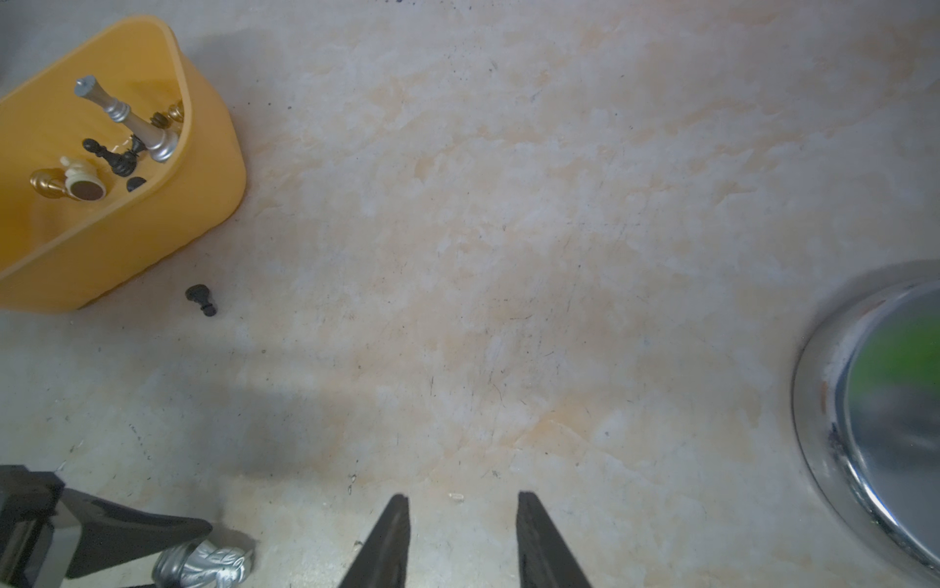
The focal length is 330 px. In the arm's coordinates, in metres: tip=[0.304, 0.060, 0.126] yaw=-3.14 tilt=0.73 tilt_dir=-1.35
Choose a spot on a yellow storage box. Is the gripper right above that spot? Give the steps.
Yellow storage box: at (73, 248)
Spot straight below the gripper: (501, 441)
Offset right in the picture ≈ -0.296 m
Offset up in the picture ≈ 0.117 m
Picture right, in the arm's axes = (cos(yaw), sin(yaw)) = (cos(-3.14), sin(-3.14)) = (-1.000, -0.002)
Picture up, in the arm's axes = (-sin(yaw), cos(yaw)) = (0.002, -1.000)
Move = offset right × picture right + offset up × picture up = -0.296 × (-1.000, -0.002) + 0.117 × (0.002, -1.000) = (0.296, -0.116) m
Goal = tip + move = (0.304, 0.060) + (0.296, -0.116) = (0.600, -0.056) m
Length of the move = √(0.296² + (-0.116)²) = 0.318 m
Lined up (within 0.02 m)? 0.318 ≥ 0.02, so no
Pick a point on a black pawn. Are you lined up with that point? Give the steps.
Black pawn: at (197, 292)
Spot straight below the gripper: (501, 441)
Offset right in the picture ≈ -0.236 m
Offset up in the picture ≈ 0.096 m
Picture right, in the arm's axes = (cos(yaw), sin(yaw)) = (cos(-3.14), sin(-3.14)) = (-1.000, -0.002)
Picture up, in the arm's axes = (-sin(yaw), cos(yaw)) = (0.002, -1.000)
Move = offset right × picture right + offset up × picture up = -0.236 × (-1.000, -0.002) + 0.096 × (0.002, -1.000) = (0.236, -0.096) m
Goal = tip + move = (0.304, 0.060) + (0.236, -0.096) = (0.540, -0.036) m
Length of the move = √(0.236² + (-0.096)²) = 0.255 m
Lined up (within 0.02 m)? 0.255 ≥ 0.02, so no
